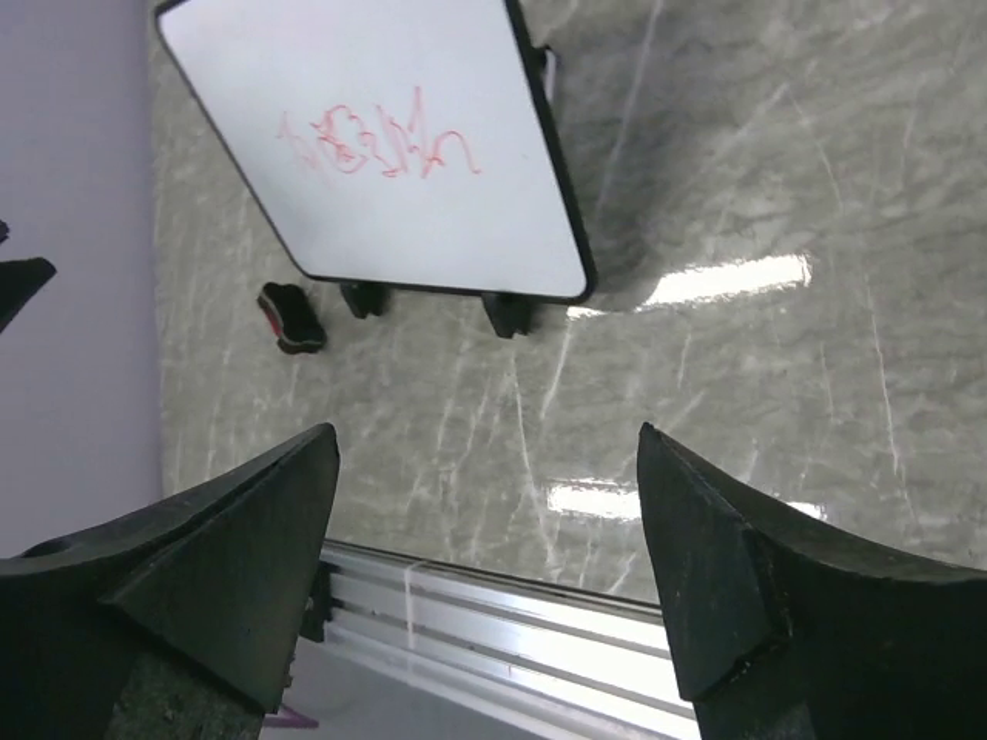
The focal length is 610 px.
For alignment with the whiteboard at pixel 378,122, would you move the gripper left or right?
Left
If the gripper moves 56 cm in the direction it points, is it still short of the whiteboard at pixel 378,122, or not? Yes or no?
No
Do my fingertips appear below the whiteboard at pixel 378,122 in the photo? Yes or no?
Yes
